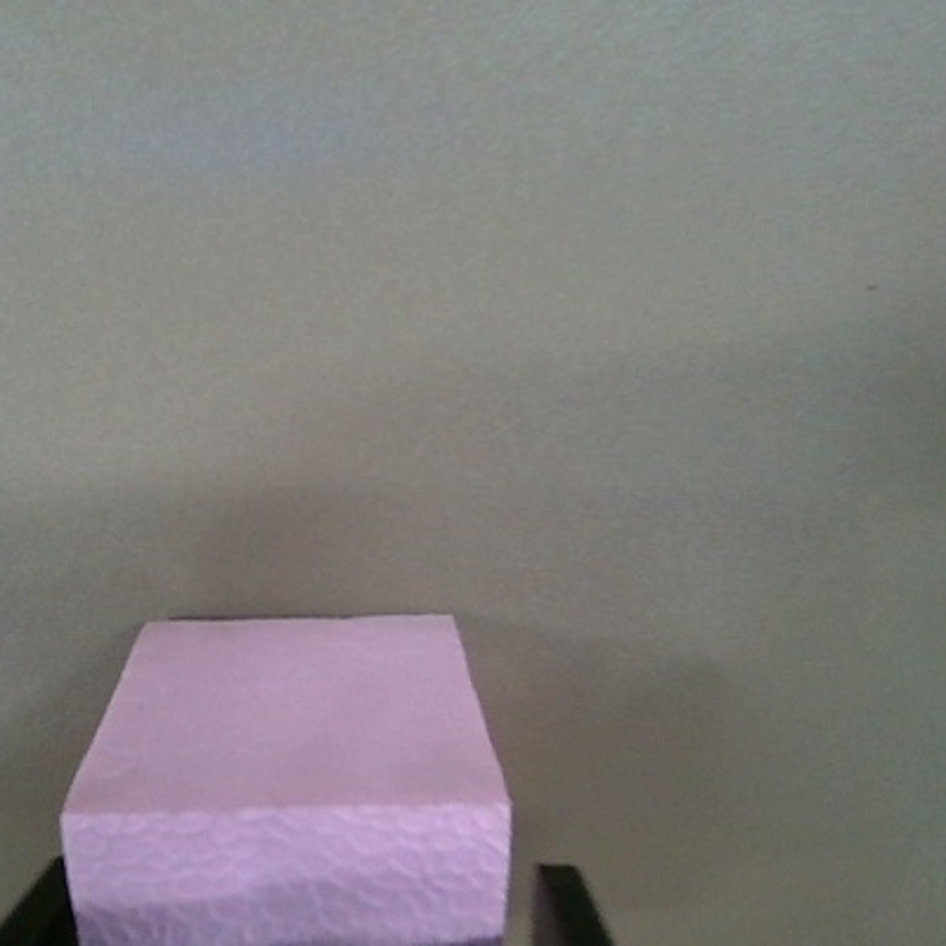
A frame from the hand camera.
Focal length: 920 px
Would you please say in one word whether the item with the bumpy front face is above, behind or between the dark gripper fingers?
Between
in my own camera frame should I move up or down so I'm pointing straight at the pink block seen at (289, 779)
up
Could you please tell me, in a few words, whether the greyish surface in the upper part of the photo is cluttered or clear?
Mostly clear
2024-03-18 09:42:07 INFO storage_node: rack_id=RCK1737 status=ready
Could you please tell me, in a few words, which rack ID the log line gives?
RCK1737
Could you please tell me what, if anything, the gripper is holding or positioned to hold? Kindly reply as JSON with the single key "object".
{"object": "pink block"}
